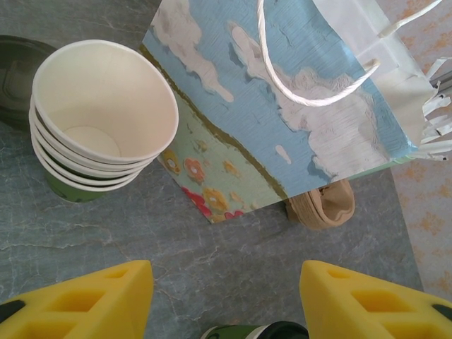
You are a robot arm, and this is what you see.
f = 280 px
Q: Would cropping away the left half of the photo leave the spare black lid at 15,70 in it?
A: no
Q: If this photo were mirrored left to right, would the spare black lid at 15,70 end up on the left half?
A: no
